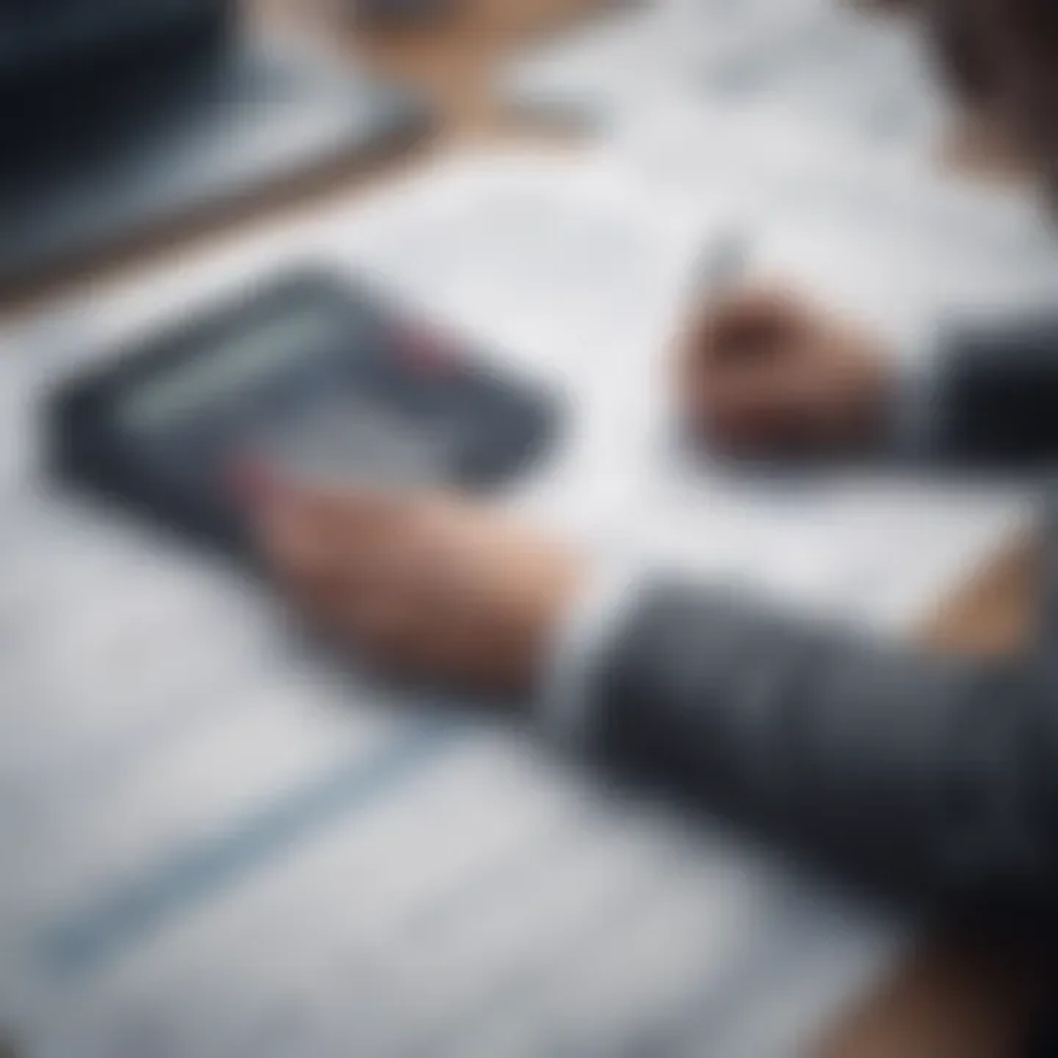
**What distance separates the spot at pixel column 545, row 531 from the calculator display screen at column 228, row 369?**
140 mm.

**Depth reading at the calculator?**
1088 mm.

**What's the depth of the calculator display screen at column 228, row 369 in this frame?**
1100 mm.

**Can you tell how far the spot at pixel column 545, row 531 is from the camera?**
1045 mm.

